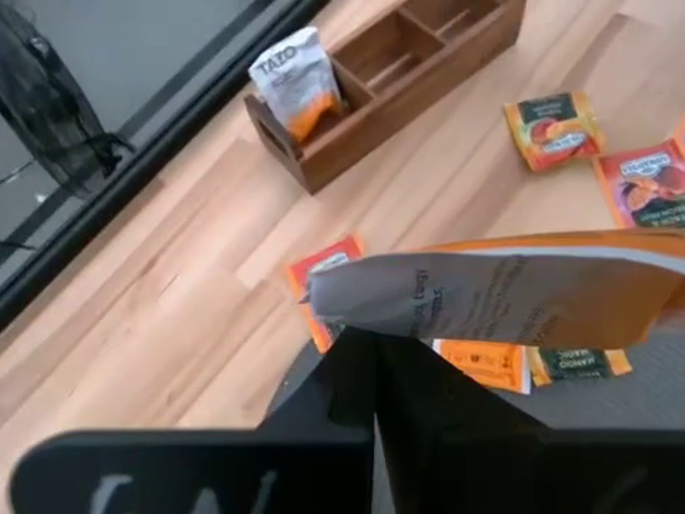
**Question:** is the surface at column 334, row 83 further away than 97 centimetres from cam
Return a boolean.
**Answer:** False

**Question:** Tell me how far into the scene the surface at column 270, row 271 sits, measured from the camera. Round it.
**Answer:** Depth: 37 centimetres.

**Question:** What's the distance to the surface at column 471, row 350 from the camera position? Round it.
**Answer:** Maybe 32 centimetres.

